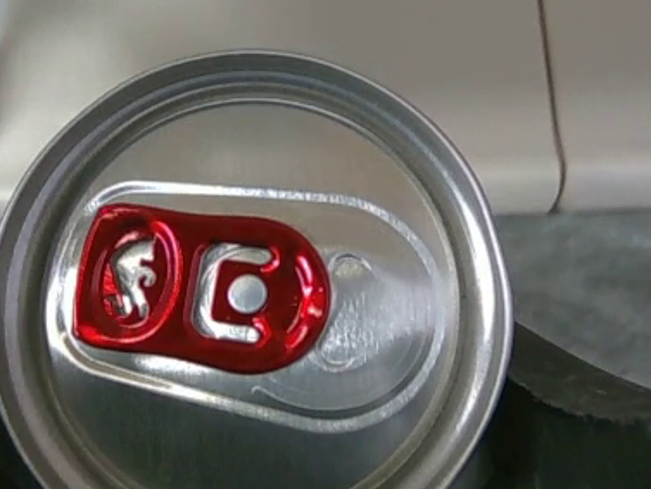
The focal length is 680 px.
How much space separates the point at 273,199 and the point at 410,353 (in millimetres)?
23

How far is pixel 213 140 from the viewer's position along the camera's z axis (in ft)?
0.258

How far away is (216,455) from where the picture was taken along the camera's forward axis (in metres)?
0.076

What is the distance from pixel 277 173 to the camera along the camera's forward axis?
77 millimetres

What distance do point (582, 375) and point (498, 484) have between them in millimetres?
17

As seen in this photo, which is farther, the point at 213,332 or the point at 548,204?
the point at 548,204

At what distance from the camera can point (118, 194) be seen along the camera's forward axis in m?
0.078

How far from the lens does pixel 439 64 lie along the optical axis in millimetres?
256

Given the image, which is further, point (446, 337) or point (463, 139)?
point (463, 139)

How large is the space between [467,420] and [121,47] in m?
0.243

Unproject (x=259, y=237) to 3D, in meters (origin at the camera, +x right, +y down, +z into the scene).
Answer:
(-0.007, -0.001, 0.074)

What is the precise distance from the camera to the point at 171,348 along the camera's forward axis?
7.5 centimetres

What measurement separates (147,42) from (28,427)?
0.735ft

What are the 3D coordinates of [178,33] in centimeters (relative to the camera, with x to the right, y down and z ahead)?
(-6.1, -8.7, 27.2)

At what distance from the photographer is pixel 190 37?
27.1 centimetres

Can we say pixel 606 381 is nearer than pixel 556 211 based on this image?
Yes

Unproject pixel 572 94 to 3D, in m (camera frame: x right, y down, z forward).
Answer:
(0.090, -0.055, 0.247)

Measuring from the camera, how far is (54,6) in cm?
28.1

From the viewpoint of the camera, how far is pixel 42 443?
7.6 centimetres

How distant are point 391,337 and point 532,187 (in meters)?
0.186

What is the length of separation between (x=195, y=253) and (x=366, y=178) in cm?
2.1
